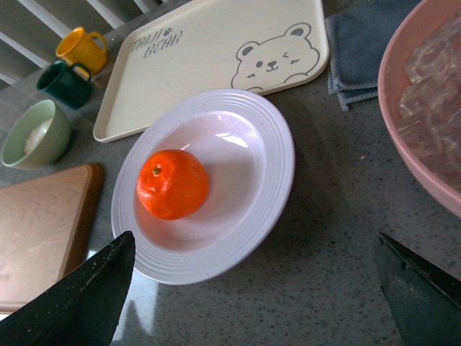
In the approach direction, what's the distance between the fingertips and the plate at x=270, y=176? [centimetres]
15.1 centimetres
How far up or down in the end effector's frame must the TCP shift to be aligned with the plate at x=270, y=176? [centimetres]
6.2 centimetres down
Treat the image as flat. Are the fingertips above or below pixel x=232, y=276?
above
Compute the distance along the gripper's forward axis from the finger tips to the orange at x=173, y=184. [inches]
6.2 inches
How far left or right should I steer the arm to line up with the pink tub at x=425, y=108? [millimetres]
120 millimetres to the right
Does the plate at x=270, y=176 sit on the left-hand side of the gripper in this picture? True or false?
false
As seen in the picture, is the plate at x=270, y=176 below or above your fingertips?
above
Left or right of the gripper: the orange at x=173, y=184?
left
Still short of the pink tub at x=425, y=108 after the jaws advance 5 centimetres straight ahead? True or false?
true
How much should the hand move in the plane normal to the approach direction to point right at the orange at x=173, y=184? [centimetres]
6.2 centimetres to the left and 7.4 centimetres down
